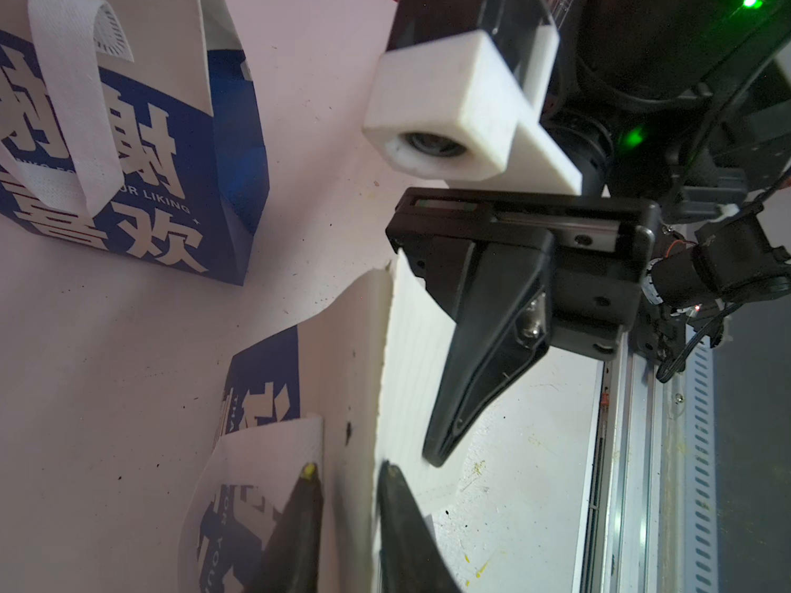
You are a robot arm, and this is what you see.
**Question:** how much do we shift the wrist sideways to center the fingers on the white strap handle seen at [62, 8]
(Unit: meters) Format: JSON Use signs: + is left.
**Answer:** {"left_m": 0.113}

